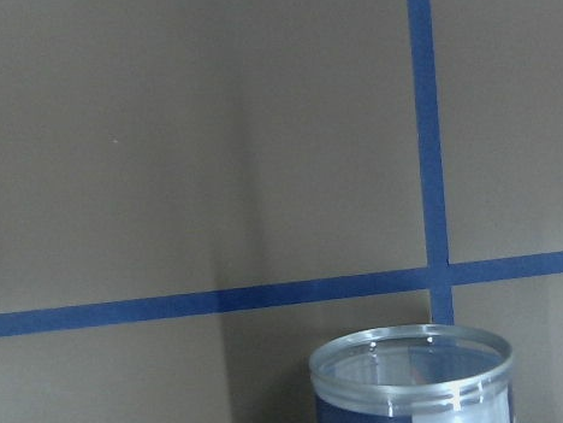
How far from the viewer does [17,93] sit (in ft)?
0.777

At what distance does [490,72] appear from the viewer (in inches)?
9.62

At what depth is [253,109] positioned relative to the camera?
0.790 feet

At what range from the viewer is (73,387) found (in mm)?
241

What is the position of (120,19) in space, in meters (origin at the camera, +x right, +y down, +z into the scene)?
(-0.066, -0.079, 0.238)

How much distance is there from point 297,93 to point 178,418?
0.494 ft

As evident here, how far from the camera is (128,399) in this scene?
242mm

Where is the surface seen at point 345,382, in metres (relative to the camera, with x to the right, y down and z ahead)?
(0.023, 0.061, 0.196)

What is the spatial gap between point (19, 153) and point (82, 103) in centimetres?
3.3

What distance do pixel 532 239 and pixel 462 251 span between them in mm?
33

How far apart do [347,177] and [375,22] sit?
0.067 metres

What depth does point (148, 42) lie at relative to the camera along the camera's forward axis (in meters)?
0.238

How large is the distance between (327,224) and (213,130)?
6.3cm

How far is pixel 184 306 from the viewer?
242mm

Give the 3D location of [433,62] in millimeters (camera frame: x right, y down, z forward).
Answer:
(66, -64, 243)

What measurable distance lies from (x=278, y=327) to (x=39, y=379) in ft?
0.345

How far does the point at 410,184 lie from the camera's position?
0.801 feet

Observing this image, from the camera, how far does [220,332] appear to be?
24.2cm
